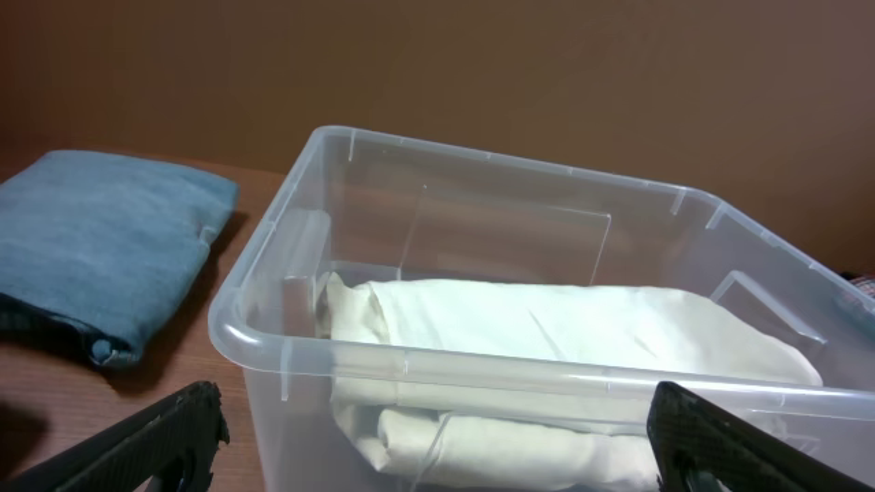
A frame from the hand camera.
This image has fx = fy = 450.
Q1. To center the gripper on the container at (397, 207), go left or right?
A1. Left

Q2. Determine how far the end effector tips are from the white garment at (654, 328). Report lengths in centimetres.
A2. About 30.7 cm

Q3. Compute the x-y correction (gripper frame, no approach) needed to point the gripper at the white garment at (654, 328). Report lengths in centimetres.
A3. 16.9 cm to the right and 14.0 cm down

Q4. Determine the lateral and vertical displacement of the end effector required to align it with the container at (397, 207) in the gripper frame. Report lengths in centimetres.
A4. 4.0 cm to the left and 7.7 cm down

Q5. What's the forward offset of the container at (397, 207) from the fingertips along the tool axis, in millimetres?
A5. About 317 mm

